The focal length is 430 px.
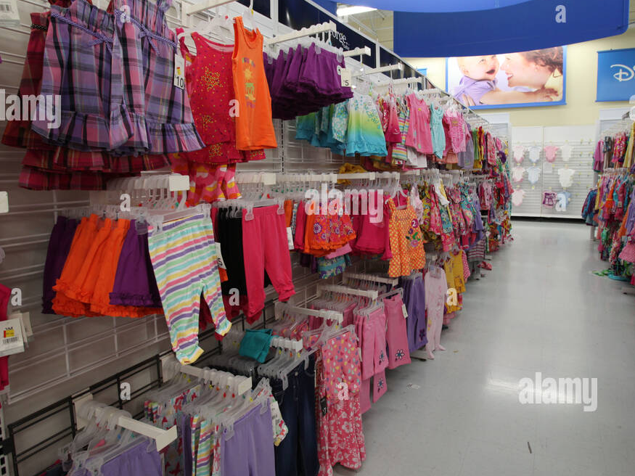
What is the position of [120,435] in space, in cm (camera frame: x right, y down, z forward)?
(-79, 80, 179)

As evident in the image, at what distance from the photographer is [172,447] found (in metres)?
2.07

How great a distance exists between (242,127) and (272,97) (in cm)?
65

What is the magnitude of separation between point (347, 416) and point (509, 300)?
169 inches

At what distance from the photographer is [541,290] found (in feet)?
21.7

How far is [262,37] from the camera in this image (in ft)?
7.58

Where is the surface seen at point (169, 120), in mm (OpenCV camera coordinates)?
(-573, -459, 1725)

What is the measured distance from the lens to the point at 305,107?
2860 millimetres

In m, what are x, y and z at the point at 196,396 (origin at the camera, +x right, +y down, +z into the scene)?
(-0.58, 0.77, 2.14)

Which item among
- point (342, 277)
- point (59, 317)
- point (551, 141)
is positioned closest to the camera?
point (59, 317)

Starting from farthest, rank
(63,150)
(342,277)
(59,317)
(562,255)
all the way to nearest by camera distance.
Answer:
(562,255)
(342,277)
(59,317)
(63,150)

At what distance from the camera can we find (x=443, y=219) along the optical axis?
4535 mm

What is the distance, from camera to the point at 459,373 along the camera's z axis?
405 centimetres

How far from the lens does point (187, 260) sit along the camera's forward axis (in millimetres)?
1685

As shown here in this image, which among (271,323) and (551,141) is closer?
(271,323)

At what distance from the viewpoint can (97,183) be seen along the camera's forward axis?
188cm

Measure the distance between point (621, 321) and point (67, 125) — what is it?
242 inches

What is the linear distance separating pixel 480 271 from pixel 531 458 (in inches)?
207

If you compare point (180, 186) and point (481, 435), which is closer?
point (180, 186)

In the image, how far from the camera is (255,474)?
6.67ft

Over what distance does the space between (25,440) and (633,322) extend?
613 centimetres

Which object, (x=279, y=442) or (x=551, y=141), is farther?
(x=551, y=141)

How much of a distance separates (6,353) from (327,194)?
198 cm
